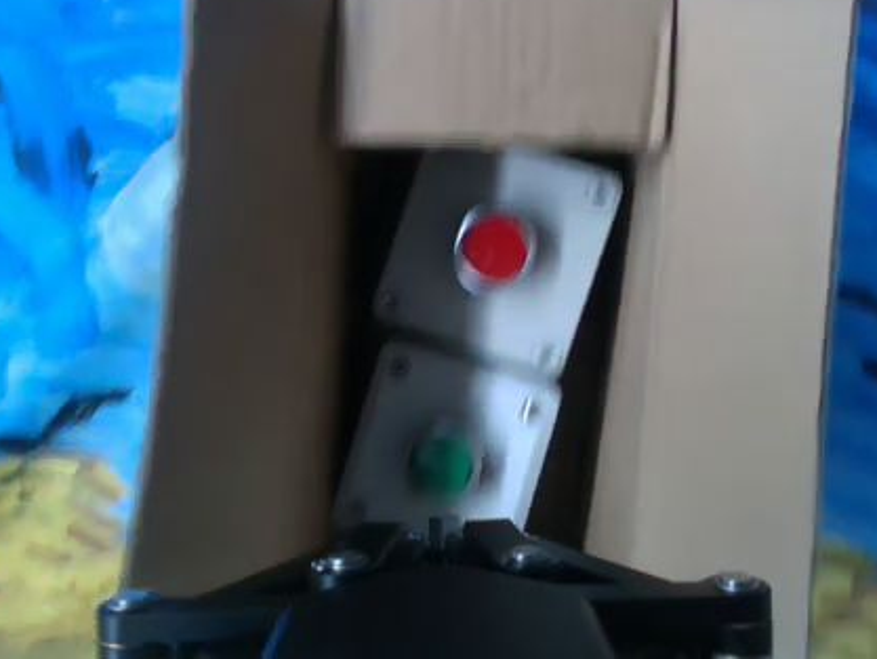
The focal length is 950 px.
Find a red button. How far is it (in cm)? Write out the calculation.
Pixel: (495, 245)
Endpoints: (473, 223), (520, 270)
Size in pixels = √((520 - 473)² + (270 - 223)²) = 66 px
Actual size ≈ 2.3 cm
Depth = focal length · actual size / size in pixels = 950 · 2.3 / 66 = 33.1 cm
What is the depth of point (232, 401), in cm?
27.0
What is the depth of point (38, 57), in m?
0.43
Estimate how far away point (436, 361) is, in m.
0.34
